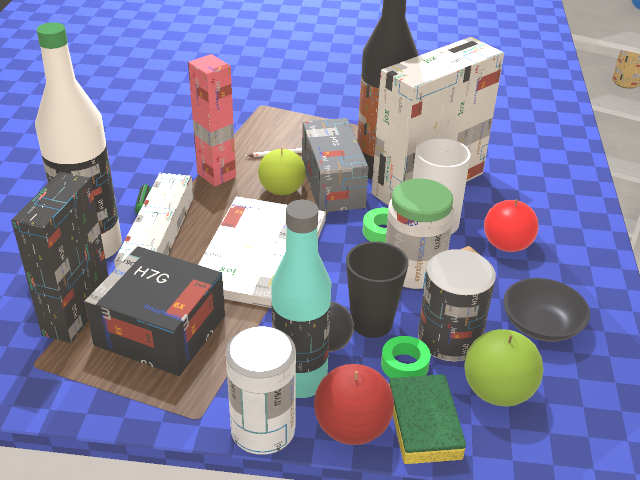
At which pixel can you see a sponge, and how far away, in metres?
[426, 419], 0.833 metres

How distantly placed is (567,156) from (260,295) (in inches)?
22.51

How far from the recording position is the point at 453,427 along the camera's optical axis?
82.6 centimetres

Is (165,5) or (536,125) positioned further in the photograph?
(165,5)

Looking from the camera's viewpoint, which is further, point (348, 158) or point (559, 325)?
point (348, 158)

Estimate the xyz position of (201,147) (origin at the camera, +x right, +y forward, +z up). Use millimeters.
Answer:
(-168, 1166, 131)

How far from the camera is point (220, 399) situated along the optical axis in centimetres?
87.9

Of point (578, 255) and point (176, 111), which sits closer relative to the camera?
point (578, 255)

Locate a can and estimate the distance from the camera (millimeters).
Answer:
(455, 302), 870 millimeters

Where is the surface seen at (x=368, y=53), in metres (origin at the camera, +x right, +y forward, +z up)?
(0.065, 1.102, 0.250)

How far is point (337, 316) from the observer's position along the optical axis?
35.66 inches

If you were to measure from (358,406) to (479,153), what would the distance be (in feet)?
1.738

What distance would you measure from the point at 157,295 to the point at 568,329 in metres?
0.477

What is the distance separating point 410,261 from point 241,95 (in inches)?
21.49

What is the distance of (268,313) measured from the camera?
0.984 m

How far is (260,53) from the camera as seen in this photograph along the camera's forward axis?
1522mm

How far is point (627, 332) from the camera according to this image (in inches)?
38.31

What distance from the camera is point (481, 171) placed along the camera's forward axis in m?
1.222

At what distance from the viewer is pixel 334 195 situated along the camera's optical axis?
1.127m
